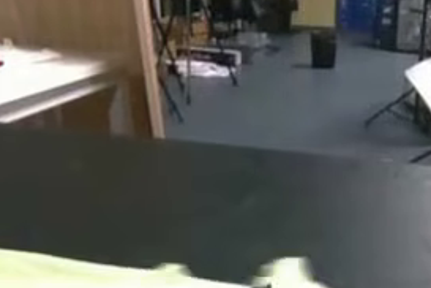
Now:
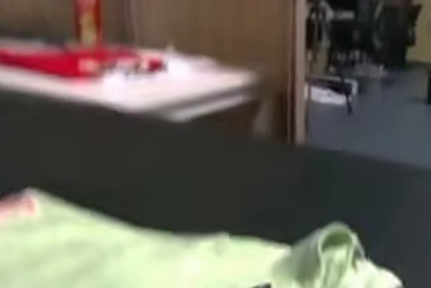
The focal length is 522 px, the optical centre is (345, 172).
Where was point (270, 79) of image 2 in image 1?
[123, 65]
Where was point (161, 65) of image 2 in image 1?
out of view
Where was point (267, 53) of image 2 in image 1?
[118, 37]
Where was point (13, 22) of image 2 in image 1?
out of view
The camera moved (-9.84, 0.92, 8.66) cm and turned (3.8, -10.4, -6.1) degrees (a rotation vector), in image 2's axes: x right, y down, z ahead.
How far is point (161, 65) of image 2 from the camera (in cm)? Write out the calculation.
Same point in image 1: out of view, so can't triangulate
Depth ≈ 106.4 cm
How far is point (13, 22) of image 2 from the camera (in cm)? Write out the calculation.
Same point in image 1: out of view, so can't triangulate
Depth ≈ 176.9 cm
